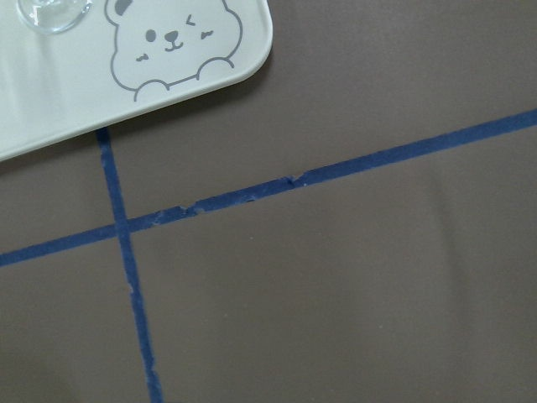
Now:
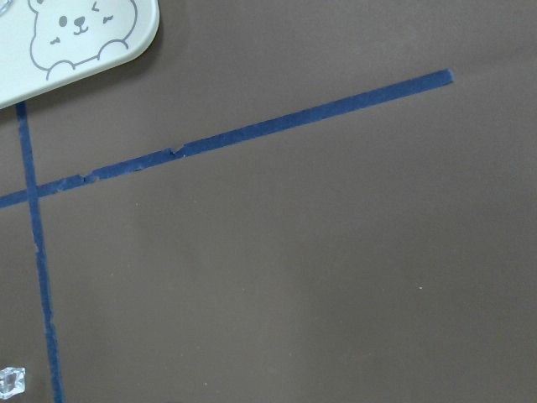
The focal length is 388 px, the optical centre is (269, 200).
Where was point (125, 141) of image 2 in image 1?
[234, 169]
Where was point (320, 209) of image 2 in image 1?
[465, 240]
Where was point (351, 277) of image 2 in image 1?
[503, 311]
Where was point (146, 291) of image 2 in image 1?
[268, 333]
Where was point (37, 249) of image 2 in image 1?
[132, 290]
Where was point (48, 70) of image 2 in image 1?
[135, 91]
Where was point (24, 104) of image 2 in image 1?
[107, 130]
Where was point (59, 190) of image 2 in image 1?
[155, 223]
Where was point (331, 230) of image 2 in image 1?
[478, 262]
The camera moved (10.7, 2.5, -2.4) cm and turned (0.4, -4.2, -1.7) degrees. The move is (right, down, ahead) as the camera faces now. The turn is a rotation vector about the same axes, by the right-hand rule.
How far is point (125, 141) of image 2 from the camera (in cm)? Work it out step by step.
Same point in image 1: (234, 169)
Lens distortion: small
Without the rotation = (234, 169) rotated by (-0.4, 4.2, 1.7) degrees = (263, 171)
Parallax in x = 263 − 125 = 138 px
Pixels from centre = 263 − 269 = -6 px
Depth = (focal length × move right − pixels from centre × move ahead) / parallax = (388 × 10.7 − (-6) × (-2.4)) / 138 = (4151.6 − 14.4) / 138 = 4137.2 / 138 = 30.0 cm
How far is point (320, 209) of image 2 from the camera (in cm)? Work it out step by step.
Same point in image 1: (465, 240)
Lens distortion: small
Without the rotation = (465, 240) rotated by (-0.4, 4.2, 1.7) degrees = (501, 251)
Parallax in x = 501 − 320 = 181 px
Pixels from centre = 501 − 269 = 232 px
Depth = (focal length × move right − pixels from centre × move ahead) / parallax = (388 × 10.7 − 232 × (-2.4)) / 181 = (4151.6 − (-556.8)) / 181 = 4708.4 / 181 = 26.0 cm
